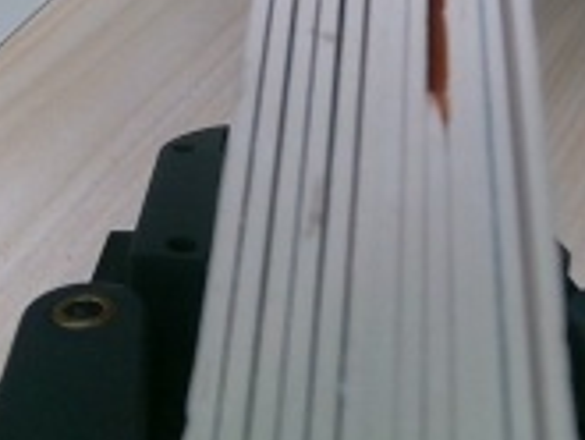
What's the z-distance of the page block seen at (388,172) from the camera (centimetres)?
7.9 cm
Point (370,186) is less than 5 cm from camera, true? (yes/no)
no
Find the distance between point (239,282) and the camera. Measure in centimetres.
7.6 cm
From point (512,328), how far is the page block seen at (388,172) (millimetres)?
19 mm
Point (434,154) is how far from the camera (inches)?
3.1 in
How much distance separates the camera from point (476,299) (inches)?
2.9 in
